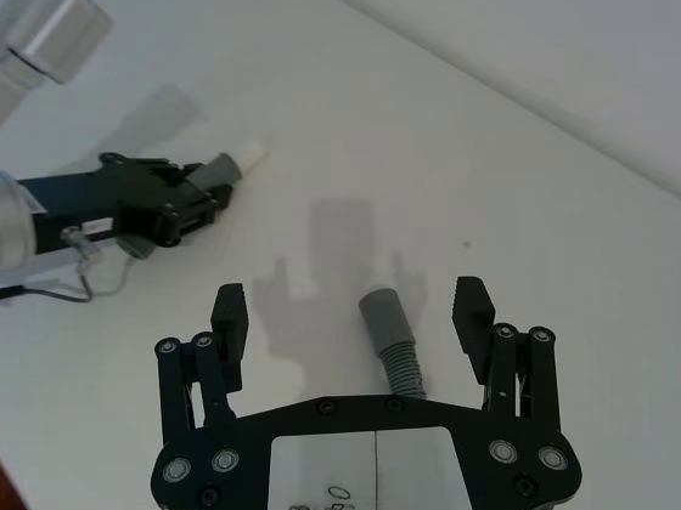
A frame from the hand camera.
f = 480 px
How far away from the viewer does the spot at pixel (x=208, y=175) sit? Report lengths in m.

0.377 m.

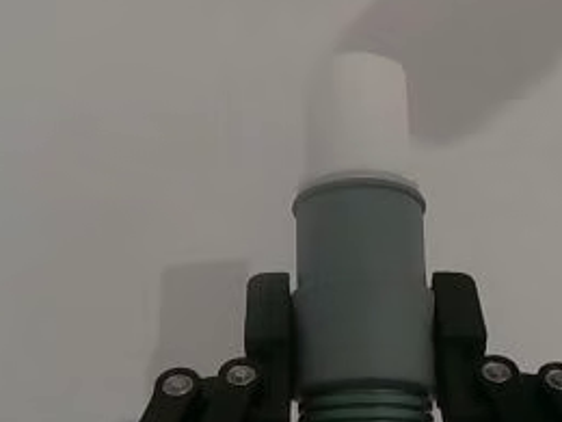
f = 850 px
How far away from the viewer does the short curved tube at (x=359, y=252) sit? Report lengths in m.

0.151 m.

